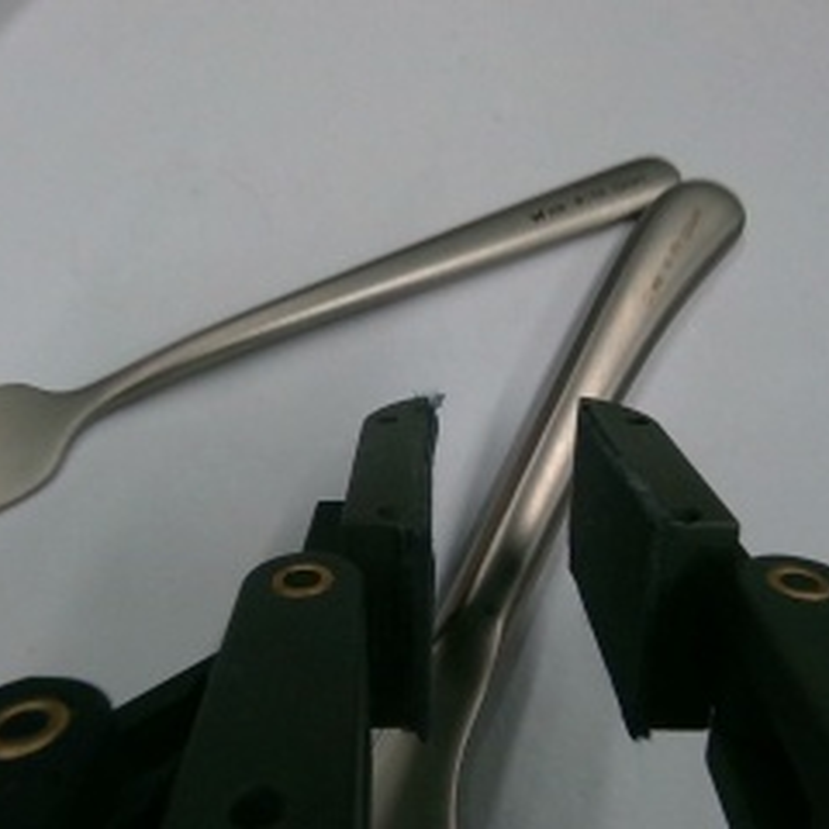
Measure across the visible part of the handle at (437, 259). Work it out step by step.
Physical size ≈ 12.8 cm
Endpoints: (81, 392), (674, 172)
Size in the image = √((674 − 81)² + (392 − 172)²) = 632 px
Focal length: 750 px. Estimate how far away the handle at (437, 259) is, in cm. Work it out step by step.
Depth = focal length × physical size / size in the image = 750 × 12.8 / 632 = 15.2 cm
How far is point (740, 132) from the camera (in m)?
0.175
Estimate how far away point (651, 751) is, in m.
0.114
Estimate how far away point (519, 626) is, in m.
0.121
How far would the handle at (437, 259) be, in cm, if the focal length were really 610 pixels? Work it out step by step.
Depth = focal length × physical size / size in the image = 610 × 12.8 / 632 = 12.4 cm
